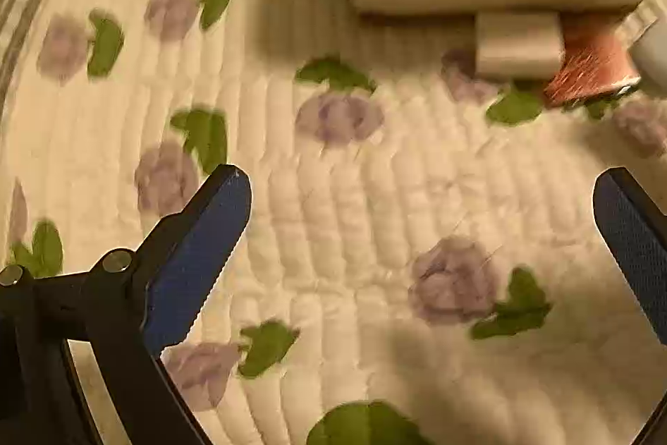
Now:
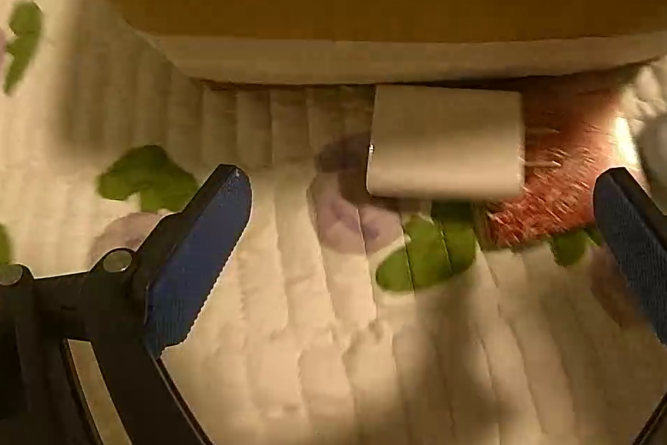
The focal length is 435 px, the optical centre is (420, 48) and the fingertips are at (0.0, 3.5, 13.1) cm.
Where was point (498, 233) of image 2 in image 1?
[552, 96]
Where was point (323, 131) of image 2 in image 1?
[441, 45]
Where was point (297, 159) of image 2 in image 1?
[429, 59]
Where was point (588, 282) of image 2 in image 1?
[612, 129]
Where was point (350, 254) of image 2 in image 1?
[469, 105]
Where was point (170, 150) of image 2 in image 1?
[341, 59]
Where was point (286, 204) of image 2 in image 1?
[428, 81]
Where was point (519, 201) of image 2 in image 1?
[562, 78]
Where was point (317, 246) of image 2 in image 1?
[450, 101]
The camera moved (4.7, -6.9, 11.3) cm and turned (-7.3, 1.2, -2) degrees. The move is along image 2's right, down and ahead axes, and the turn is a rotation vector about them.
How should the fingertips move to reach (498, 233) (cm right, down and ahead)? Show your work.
Same point in image 1: (552, 96)
Lens distortion: significant, but it mostly cancels in the depth
Without the rotation = (552, 96) rotated by (7.3, -1.2, 2) degrees = (541, 45)
Disparity in y = 45 − 233 = -188 px
Pixels from centre = 45 − 48 = -3 px
Depth = (focal length × move down − pixels from centre × move ahead) ÷ disparity = (435 × (-6.9) − (-3) × 11.3) ÷ (-188) = (-3001.5 − (-33.9)) ÷ (-188) = -2967.6 ÷ (-188) = 15.8 cm
Right of the camera ≈ 3.1 cm
Down from the camera ≈ 7.3 cm
Offset = (right, down, depth) − fingertips = (3.1, 7.3, 15.8) − (0.0, 3.5, 13.1) = (3.1, 3.8, 2.7) cm
Would closing now pinch that exact spot? no
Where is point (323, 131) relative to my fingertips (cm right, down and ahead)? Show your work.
Same point in image 1: (441, 45)
Lens distortion: small
Without the rotation = (441, 45) rotated by (7.3, -1.2, 2) degrees = (433, -10)
Disparity in y = -10 − 131 = -141 px
Pixels from centre = -10 − 48 = -58 px
Depth = (focal length × move down − pixels from centre × move ahead) ÷ disparity = (435 × (-6.9) − (-58) × 11.3) ÷ (-141) = (-3001.5 − (-655.4)) ÷ (-141) = -2346.1 ÷ (-141) = 16.6 cm
Right of the camera ≈ -3.8 cm
Down from the camera ≈ 3.3 cm
Offset = (right, down, depth) − fingertips = (-3.8, 3.3, 16.6) − (0.0, 3.5, 13.1) = (-3.8, -0.2, 3.5) cm
Would closing now pinch that exact spot? no
